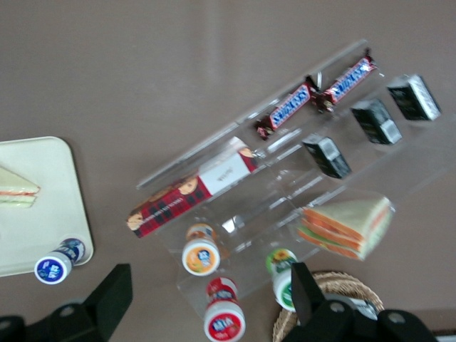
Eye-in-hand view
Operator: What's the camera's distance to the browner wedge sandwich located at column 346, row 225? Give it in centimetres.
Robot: Roughly 34.6 centimetres.
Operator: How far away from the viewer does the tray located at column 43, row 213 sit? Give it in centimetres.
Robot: It's 54.5 centimetres away.
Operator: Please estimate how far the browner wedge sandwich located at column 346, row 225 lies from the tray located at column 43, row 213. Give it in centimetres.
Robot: I'd say 56.0 centimetres.
